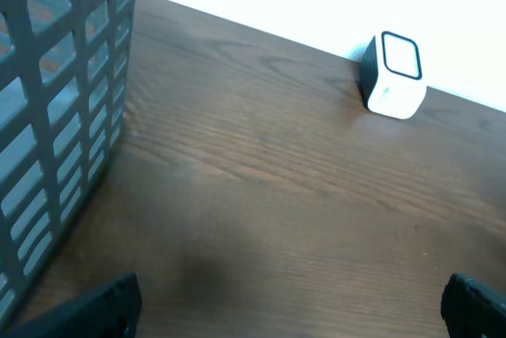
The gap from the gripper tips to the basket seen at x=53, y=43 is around 12.6 centimeters.
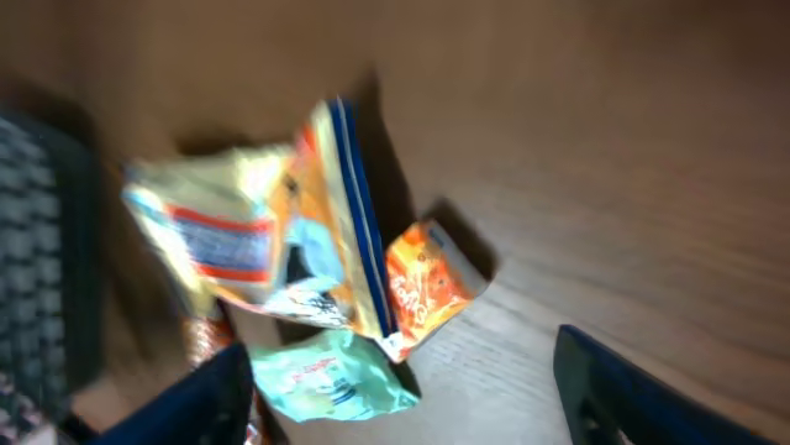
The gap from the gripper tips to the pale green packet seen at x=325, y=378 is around 18.2 centimeters.
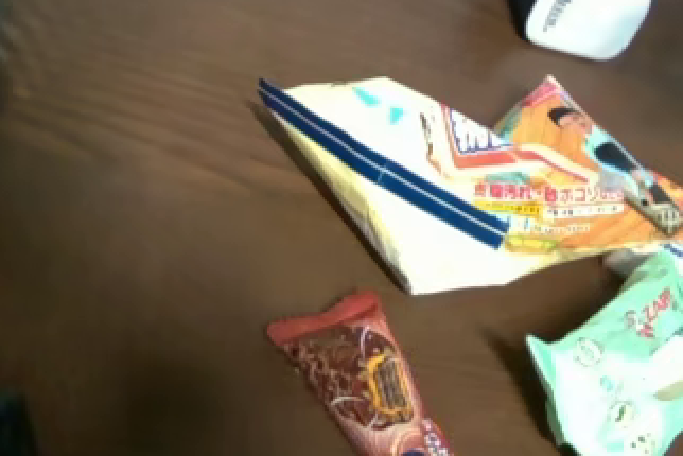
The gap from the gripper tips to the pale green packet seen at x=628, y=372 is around 23.9 centimeters.
